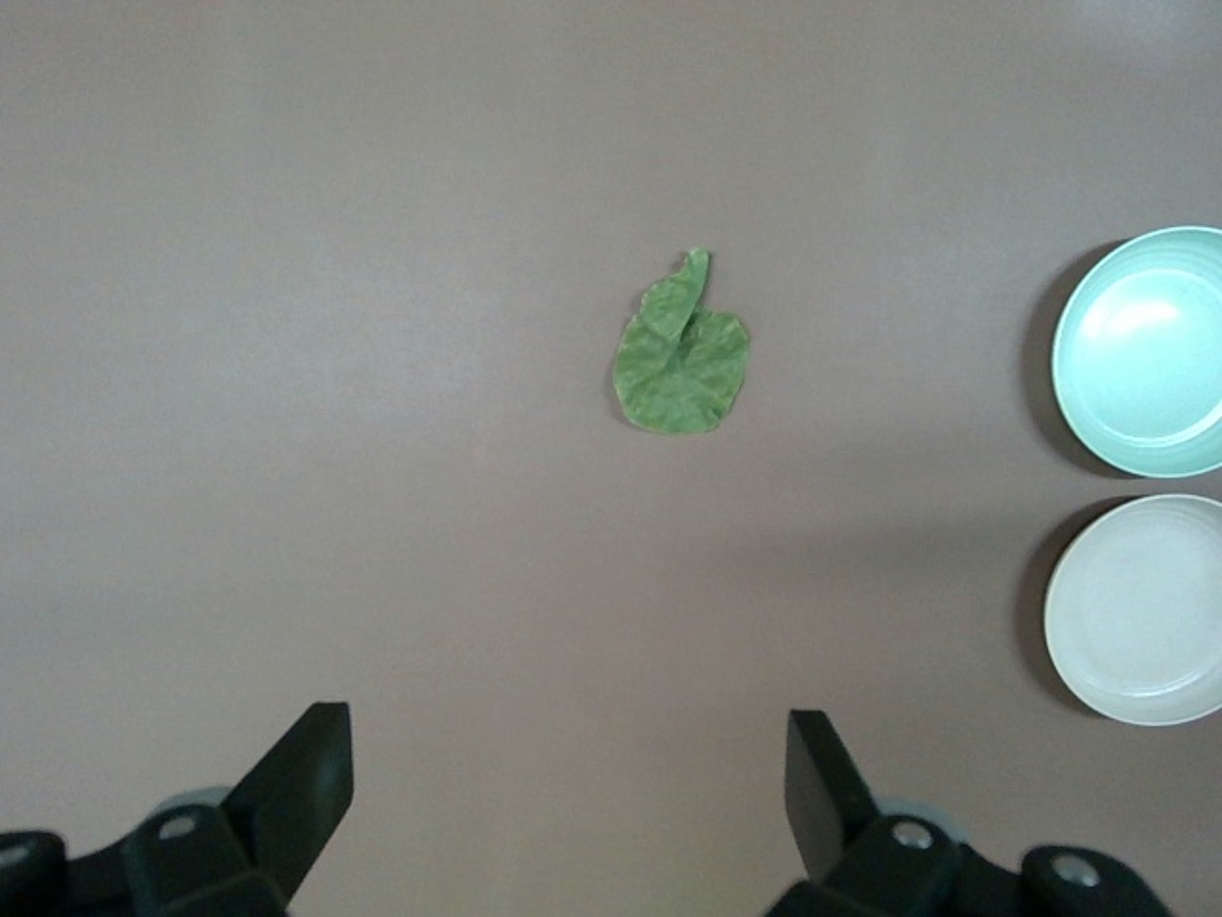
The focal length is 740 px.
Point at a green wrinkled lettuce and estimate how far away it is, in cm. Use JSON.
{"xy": [678, 356], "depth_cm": 59.6}
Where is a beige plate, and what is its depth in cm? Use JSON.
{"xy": [1142, 608], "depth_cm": 62.7}
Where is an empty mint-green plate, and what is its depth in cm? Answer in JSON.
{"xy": [1152, 354], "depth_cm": 60.0}
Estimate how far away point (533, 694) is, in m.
0.640
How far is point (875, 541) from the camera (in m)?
0.625
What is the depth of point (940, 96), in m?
0.585
